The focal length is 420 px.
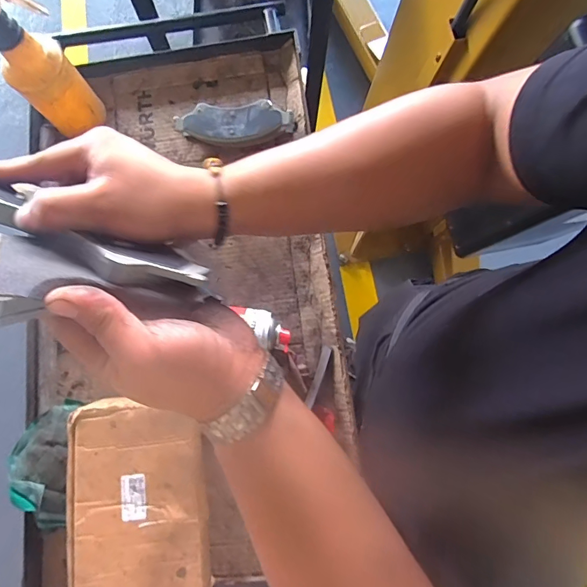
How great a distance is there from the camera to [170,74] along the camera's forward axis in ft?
2.16

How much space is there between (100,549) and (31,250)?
1.449 ft

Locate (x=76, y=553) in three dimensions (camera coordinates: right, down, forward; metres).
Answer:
(-0.262, 0.307, 0.509)

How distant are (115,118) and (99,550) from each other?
62.0 cm

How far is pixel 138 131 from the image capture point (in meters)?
0.65

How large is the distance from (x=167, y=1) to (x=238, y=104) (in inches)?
49.02

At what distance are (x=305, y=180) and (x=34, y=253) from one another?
0.573 feet

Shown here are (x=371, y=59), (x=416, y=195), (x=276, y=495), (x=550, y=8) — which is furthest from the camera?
(x=371, y=59)

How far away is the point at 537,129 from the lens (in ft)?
0.86

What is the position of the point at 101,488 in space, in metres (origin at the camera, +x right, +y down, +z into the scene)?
(-0.241, 0.238, 0.523)

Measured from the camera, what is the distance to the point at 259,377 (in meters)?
0.26

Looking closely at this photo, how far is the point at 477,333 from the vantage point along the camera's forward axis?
32.2cm

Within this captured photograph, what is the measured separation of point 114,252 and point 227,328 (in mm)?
85

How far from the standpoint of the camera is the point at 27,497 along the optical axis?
539mm

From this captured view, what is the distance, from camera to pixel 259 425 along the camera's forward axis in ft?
0.83

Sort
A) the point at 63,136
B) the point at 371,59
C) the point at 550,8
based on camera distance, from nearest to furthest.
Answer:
the point at 550,8 → the point at 63,136 → the point at 371,59

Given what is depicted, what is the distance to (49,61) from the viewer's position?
19.32 inches

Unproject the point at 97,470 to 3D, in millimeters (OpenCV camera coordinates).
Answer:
(-247, 218, 524)

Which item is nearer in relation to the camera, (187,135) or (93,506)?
(93,506)

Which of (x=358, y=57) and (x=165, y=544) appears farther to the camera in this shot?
(x=358, y=57)

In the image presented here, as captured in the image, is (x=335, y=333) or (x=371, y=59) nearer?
(x=335, y=333)

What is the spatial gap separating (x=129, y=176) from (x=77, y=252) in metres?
0.06

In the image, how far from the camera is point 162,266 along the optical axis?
0.24 meters
